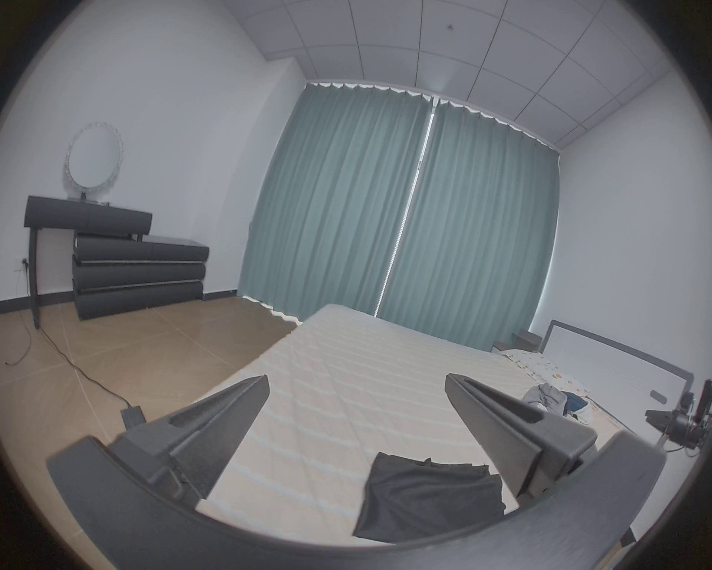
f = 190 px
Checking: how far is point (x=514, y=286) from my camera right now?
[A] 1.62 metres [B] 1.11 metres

[A] 1.62 metres

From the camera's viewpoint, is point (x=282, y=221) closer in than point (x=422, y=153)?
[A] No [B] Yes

[A] No

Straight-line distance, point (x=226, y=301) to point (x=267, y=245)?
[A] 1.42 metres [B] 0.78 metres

[B] 0.78 metres

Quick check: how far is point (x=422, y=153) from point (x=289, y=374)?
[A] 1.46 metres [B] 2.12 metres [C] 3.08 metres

[B] 2.12 metres

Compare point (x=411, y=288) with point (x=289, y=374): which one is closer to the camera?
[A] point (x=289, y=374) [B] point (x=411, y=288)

[A] point (x=289, y=374)

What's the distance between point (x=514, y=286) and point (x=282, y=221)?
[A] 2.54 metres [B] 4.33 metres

[A] 2.54 metres

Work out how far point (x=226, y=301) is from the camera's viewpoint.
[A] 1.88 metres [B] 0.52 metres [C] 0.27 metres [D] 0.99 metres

[A] 1.88 metres

